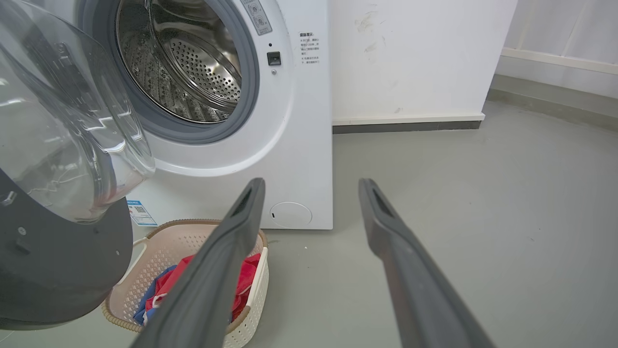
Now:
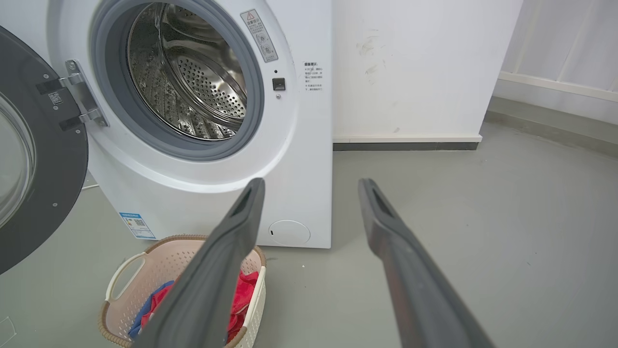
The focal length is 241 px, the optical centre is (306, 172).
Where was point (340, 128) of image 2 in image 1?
[339, 109]
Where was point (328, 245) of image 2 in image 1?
[330, 226]
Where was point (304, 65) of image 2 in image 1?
[299, 35]
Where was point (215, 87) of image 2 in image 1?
[210, 70]
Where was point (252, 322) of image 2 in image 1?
[255, 302]
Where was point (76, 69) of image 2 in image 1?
[66, 53]
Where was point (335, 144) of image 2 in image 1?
[334, 126]
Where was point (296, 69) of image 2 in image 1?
[291, 41]
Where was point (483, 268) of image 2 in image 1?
[486, 245]
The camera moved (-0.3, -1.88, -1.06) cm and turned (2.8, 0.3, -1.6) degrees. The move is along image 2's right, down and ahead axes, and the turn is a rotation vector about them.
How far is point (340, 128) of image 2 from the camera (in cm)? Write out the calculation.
Same point in image 1: (339, 109)
Lens distortion: small
Without the rotation = (339, 109) rotated by (-2.8, -0.3, 1.6) degrees = (339, 122)
Disparity in y = 122 - 128 = -6 px, too small to triangulate
Depth ≈ 109.5 cm
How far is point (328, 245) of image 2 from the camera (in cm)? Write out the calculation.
Same point in image 1: (330, 226)
Lens distortion: small
Without the rotation = (330, 226) rotated by (-2.8, -0.3, 1.6) degrees = (327, 239)
Disparity in y = 239 - 245 = -6 px, too small to triangulate
Depth ≈ 67.8 cm
